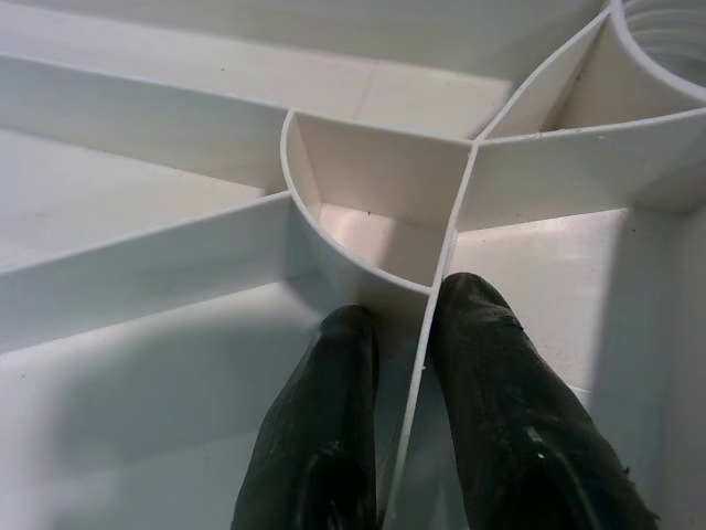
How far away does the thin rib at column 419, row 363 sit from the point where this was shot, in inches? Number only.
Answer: 3.2
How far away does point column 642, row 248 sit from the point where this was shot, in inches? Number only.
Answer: 4.3
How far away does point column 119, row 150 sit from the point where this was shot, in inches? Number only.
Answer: 5.9
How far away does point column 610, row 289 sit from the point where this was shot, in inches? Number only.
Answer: 4.1
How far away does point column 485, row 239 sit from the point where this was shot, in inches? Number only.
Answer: 4.4
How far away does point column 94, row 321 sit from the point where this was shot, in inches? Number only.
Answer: 4.8
